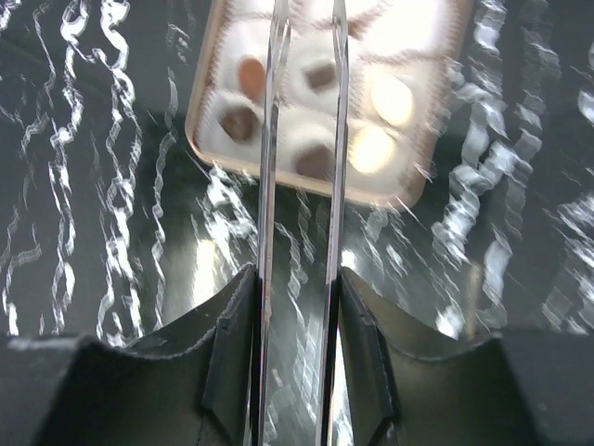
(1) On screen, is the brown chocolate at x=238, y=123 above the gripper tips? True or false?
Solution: True.
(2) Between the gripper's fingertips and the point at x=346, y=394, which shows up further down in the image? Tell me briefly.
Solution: In the image, the point at x=346, y=394 appears further down.
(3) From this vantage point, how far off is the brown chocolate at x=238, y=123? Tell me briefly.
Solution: Close to 12.5 inches.
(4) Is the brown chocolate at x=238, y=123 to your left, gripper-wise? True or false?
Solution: True.
